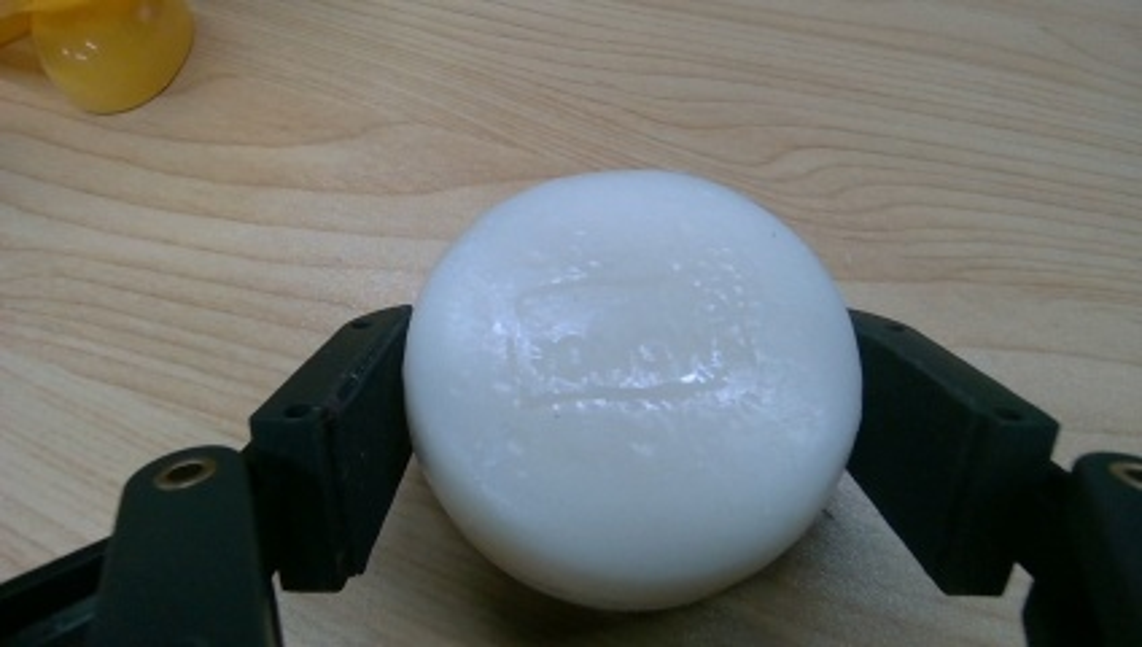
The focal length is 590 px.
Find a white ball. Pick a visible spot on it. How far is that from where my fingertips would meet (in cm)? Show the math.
Where the fingertips would meet: at (616, 357), depth ≈ 11.2 cm
White ball: at (631, 365), depth ≈ 7.3 cm
Forward = object depth − fingertip depth = 7.3 − 11.2 = -3.9 cm
Right of the fingertips ≈ -0.1 cm
Down from the fingertips ≈ -0.1 cm
Distance = √(forward² + right² + down²) = √((-3.9)² + (-0.1)² + (-0.1)²) = 3.9 cm
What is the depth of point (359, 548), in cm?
7.1
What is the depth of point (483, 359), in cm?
7.5
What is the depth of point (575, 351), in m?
0.07
